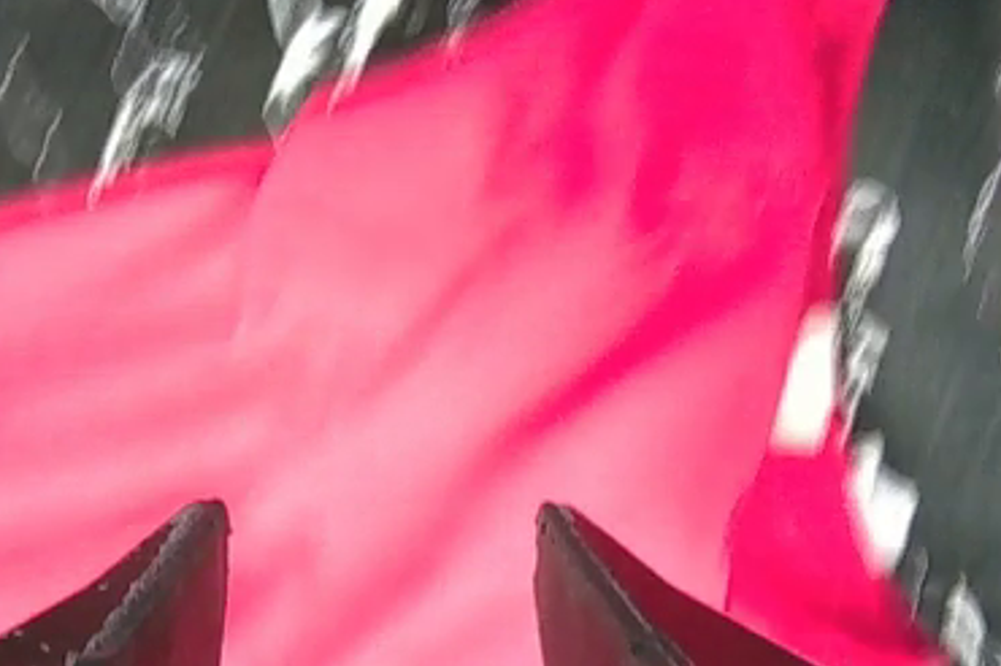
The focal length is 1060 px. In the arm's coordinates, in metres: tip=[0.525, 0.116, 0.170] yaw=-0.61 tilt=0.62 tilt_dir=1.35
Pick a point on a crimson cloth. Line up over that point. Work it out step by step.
Crimson cloth: pixel (518, 272)
Going straight down, the gripper lands at: (526, 290)
Offset right in the picture ≈ -0.002 m
Offset up in the picture ≈ 0.005 m
Picture right, in the arm's axes = (cos(yaw), sin(yaw)) = (cos(-0.61), sin(-0.61)) = (0.820, -0.573)
Picture up, in the arm's axes = (-sin(yaw), cos(yaw)) = (0.573, 0.820)
Move = offset right · picture right + offset up · picture up = -0.002 · (0.820, -0.573) + 0.005 · (0.573, 0.820) = (0.001, 0.005) m
New position = tip + move = (0.525, 0.116) + (0.001, 0.005) = (0.526, 0.121) m
Length of the move = √(0.001² + 0.005²) = 0.005 m
Lined up before moving (within 0.02 m)? 0.005 < 0.02, so yes
